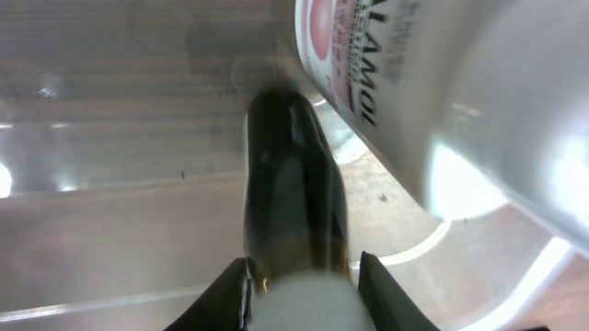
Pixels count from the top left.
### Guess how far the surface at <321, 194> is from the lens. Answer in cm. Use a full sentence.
The surface at <321, 194> has a depth from the camera of 9.5cm.

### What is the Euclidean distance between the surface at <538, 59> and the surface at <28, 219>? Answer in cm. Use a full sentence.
The estimated distance from the surface at <28, 219> to the surface at <538, 59> is 21.8cm.

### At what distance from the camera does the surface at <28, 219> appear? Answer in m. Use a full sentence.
The surface at <28, 219> is at a depth of 0.161m.

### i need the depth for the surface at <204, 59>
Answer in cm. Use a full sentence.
The camera is separated from the surface at <204, 59> by 13.1cm.

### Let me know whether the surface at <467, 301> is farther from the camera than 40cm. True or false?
False.

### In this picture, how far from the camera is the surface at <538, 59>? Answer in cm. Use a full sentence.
From the lens, the surface at <538, 59> is about 3.4cm away.

